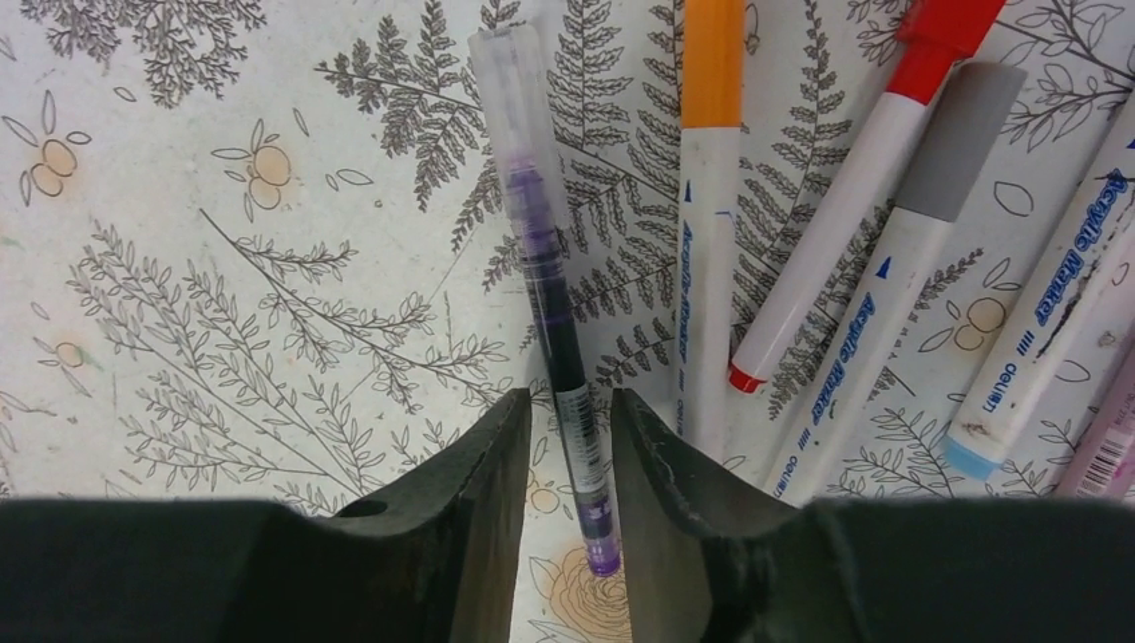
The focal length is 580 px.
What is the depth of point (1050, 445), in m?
0.143
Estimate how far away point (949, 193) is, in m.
0.120
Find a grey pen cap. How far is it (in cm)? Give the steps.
Pixel: (979, 94)
Opposite edges: (929, 123), (988, 152)
Apparent span = √((988 − 929)² + (152 − 123)²) = 66 px
Actual span ≈ 1.3 cm
Depth = focal length × actual span ÷ apparent span = 580 × 1.3 ÷ 66 = 11.4 cm
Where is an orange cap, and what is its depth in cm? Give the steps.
Pixel: (711, 66)
Opposite edges: (683, 63), (741, 65)
Apparent span = √((741 − 683)² + (65 − 63)²) = 58 px
Actual span ≈ 1.2 cm
Depth = focal length × actual span ÷ apparent span = 580 × 1.2 ÷ 58 = 12.0 cm
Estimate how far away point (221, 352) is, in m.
0.166
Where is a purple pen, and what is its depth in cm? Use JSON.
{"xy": [506, 47], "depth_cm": 12.7}
